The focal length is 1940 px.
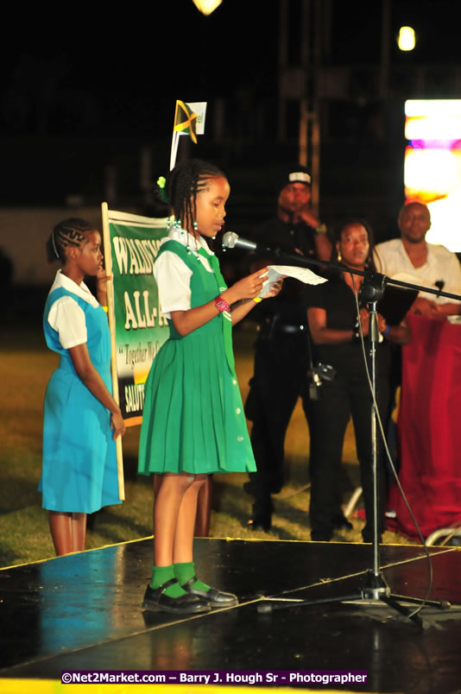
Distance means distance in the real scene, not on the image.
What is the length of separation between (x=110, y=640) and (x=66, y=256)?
291cm

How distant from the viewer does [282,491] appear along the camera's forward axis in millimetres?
14906

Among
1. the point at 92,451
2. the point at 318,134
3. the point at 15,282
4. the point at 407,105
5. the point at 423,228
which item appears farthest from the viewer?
the point at 15,282

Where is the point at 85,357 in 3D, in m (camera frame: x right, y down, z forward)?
(-0.68, 0.05, 9.07)

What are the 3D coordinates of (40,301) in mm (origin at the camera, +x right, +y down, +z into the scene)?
(-5537, -1318, 56334)

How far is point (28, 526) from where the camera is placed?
13.0 m

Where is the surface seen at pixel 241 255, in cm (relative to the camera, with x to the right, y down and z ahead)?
(32, -269, 5720)

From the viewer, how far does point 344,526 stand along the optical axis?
40.9 feet

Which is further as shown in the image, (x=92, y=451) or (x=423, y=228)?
(x=423, y=228)

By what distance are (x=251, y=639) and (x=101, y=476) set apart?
278 centimetres

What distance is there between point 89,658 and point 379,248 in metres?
6.28

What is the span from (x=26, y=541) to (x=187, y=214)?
5.22 m

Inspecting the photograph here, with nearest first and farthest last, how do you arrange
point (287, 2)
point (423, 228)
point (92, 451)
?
point (92, 451), point (423, 228), point (287, 2)

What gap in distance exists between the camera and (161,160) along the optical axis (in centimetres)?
7619

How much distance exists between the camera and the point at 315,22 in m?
37.0

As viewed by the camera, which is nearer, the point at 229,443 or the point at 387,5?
the point at 229,443

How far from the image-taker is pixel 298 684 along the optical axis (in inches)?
241

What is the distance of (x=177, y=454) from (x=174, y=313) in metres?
0.56

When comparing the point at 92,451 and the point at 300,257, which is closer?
the point at 300,257

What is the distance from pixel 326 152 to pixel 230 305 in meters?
64.3

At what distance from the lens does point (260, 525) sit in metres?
12.5

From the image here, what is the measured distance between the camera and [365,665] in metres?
6.40

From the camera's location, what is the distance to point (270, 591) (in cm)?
801
